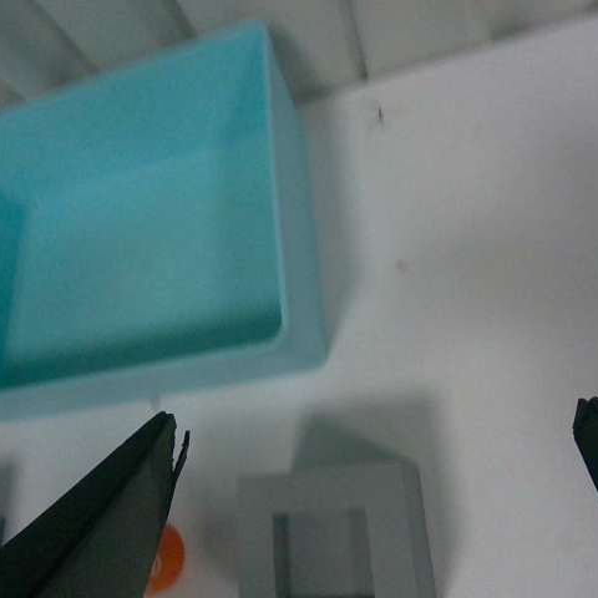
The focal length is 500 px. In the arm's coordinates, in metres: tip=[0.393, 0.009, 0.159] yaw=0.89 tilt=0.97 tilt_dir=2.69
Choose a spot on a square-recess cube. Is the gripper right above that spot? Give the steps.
Square-recess cube: at (334, 536)
Where the gripper would land: (444, 486)
Offset right in the picture ≈ -0.053 m
Offset up in the picture ≈ -0.028 m
Picture right, in the arm's axes = (cos(yaw), sin(yaw)) = (cos(0.89), sin(0.89)) = (0.629, 0.777)
Picture up, in the arm's axes = (-sin(yaw), cos(yaw)) = (-0.777, 0.629)
Move = offset right · picture right + offset up · picture up = -0.053 · (0.629, 0.777) + (-0.028) · (-0.777, 0.629) = (-0.012, -0.059) m
Goal = tip + move = (0.393, 0.009) + (-0.012, -0.059) = (0.381, -0.050) m
Distance to move = √((-0.012)² + (-0.059)²) = 0.060 m
Lined up (within 0.02 m)? 0.060 ≥ 0.02, so no
